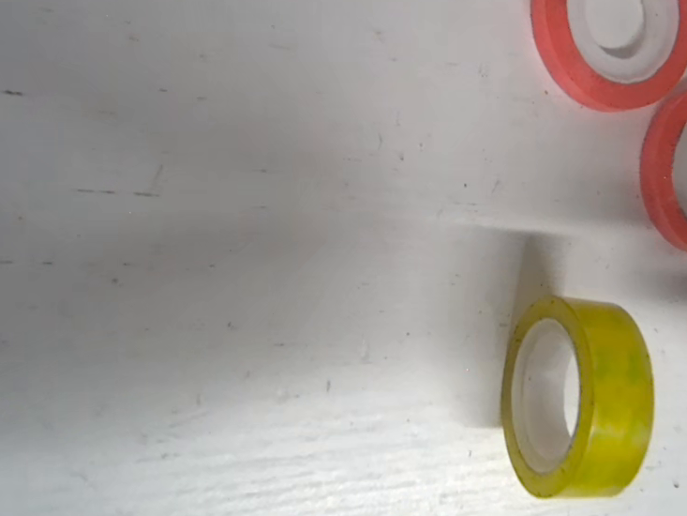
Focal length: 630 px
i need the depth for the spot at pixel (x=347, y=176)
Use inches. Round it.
6 in
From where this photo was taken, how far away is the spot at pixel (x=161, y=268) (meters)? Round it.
0.16 m
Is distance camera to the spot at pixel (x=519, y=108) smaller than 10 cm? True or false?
false
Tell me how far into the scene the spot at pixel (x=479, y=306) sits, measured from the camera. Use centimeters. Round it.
17 cm
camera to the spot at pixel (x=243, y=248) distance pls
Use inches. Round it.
6 in
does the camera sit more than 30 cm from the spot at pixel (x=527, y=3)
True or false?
false
